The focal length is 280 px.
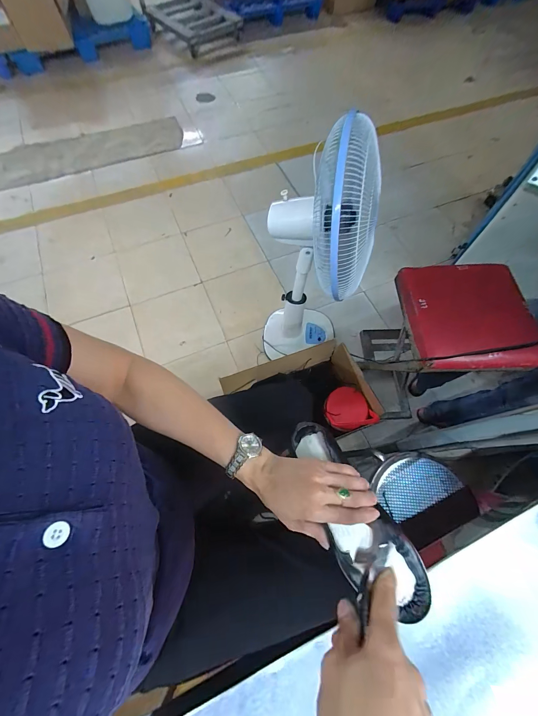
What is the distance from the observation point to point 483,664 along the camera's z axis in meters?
0.381

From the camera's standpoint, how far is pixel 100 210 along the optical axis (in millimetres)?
1739

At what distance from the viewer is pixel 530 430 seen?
0.447m

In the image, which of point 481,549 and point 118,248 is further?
point 118,248

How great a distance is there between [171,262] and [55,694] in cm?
171.2

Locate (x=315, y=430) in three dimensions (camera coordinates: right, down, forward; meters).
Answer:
(0.062, 0.099, 0.382)

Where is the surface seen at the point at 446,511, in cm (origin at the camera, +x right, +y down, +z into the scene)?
(42.5, 36.8, 67.8)

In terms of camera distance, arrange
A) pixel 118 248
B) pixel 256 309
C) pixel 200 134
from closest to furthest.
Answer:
1. pixel 256 309
2. pixel 118 248
3. pixel 200 134

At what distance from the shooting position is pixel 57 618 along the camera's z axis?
138 mm

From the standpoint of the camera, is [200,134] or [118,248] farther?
[200,134]

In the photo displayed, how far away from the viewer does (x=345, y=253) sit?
0.698m

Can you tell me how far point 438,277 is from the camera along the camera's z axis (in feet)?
2.395

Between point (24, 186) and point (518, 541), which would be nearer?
point (518, 541)

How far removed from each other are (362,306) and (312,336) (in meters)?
0.352

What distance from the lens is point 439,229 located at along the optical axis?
64.24 inches

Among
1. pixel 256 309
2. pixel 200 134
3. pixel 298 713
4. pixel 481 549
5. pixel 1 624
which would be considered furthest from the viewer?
pixel 200 134

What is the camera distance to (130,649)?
0.159 meters

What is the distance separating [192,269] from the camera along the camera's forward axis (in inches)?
63.83

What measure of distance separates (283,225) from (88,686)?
868 mm

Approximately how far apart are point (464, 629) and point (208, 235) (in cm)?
181.4

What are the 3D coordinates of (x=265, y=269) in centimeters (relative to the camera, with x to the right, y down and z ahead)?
(-1.7, -49.0, 156.9)

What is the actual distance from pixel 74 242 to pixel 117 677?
2.105 m

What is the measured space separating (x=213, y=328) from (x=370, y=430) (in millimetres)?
912
